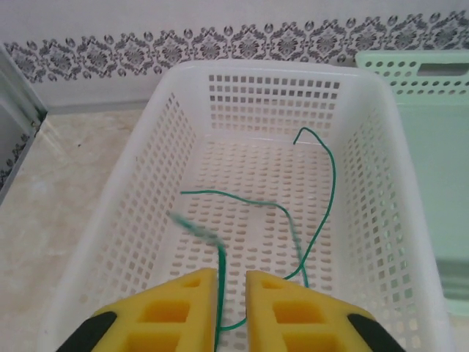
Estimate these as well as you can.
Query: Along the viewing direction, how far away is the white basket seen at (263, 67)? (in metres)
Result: about 0.352 meters
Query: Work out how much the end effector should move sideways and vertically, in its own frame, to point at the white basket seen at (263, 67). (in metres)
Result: right 0.038 meters / up 0.040 meters
